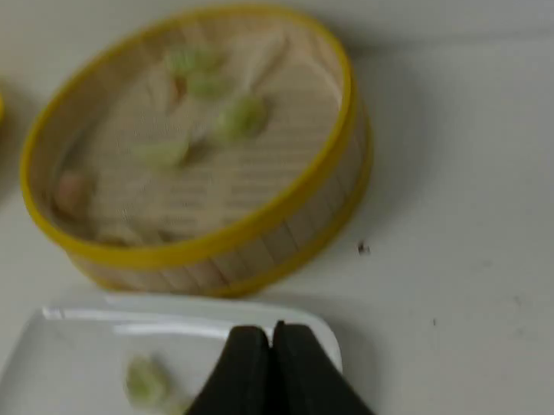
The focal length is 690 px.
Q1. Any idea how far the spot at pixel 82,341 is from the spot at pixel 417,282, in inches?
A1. 9.1in

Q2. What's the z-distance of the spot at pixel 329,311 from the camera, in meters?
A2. 0.463m

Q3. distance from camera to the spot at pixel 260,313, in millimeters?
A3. 450mm

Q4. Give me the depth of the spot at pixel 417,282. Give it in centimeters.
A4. 45.9cm

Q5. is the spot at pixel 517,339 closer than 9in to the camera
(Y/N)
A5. N

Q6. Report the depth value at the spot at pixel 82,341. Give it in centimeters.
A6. 47.7cm

